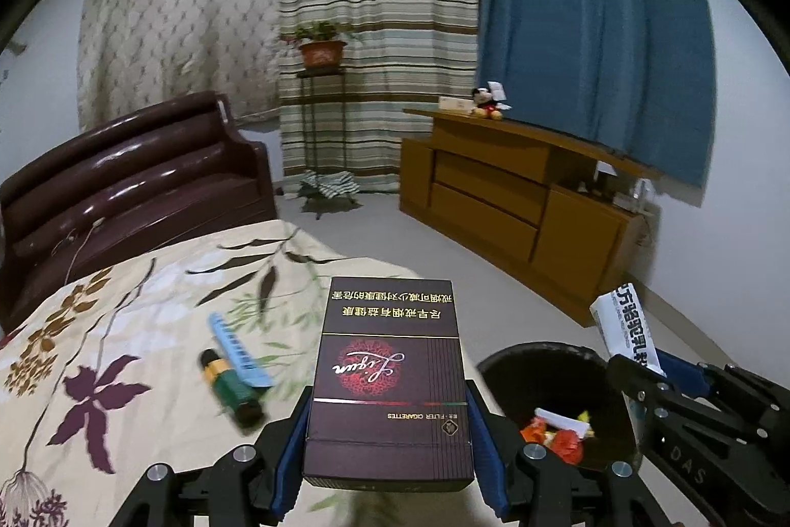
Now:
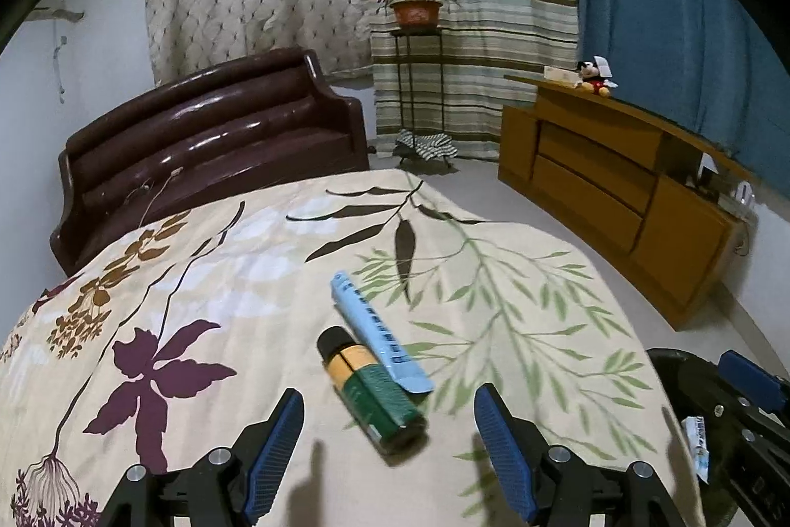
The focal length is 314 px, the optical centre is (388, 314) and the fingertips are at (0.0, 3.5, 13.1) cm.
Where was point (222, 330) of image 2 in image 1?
[140, 360]
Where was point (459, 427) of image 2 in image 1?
[288, 407]
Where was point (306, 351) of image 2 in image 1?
[195, 369]
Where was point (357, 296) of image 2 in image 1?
[223, 328]
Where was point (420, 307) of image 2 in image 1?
[270, 331]
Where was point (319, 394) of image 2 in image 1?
[201, 396]
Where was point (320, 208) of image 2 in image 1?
[212, 261]
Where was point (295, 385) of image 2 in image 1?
[188, 392]
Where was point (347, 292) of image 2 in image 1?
[217, 326]
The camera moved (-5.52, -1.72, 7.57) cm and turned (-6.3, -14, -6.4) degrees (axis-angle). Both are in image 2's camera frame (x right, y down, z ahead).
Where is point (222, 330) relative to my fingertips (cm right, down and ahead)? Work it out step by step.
In image 1: (140, 360)
Lens distortion: too large to triangulate
Depth ≈ 18.8 cm
Right of the camera ≈ -11.1 cm
Down from the camera ≈ 1.0 cm
From the fingertips = (right, down, depth) - fingertips = (-11.1, 1.0, 18.8) - (0.0, 3.5, 13.1) = (-11.1, -2.5, 5.7) cm
Would closing now pinch that exact spot? no
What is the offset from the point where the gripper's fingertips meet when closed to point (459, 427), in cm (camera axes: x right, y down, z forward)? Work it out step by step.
In image 1: (288, 407)
Lens distortion: too large to triangulate
Depth ≈ 13.8 cm
Right of the camera ≈ 3.4 cm
Down from the camera ≈ 5.3 cm
From the fingertips = (right, down, depth) - fingertips = (3.4, 5.3, 13.8) - (0.0, 3.5, 13.1) = (3.4, 1.8, 0.7) cm
Would closing now pinch that exact spot? no
